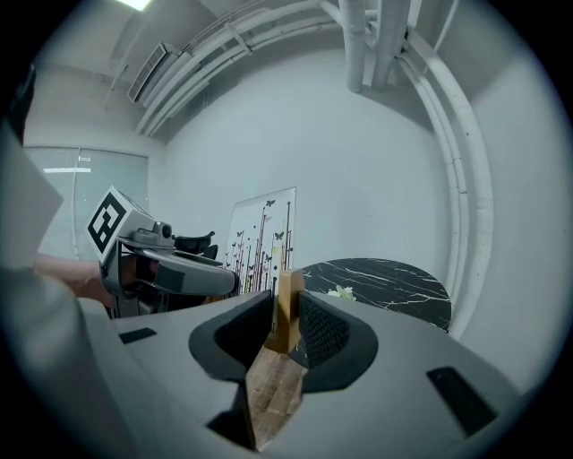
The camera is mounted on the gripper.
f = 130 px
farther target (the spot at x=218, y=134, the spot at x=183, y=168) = The spot at x=183, y=168
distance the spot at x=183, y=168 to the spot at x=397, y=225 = 245.7 cm
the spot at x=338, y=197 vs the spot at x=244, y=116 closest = The spot at x=338, y=197
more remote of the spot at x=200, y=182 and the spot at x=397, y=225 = The spot at x=200, y=182
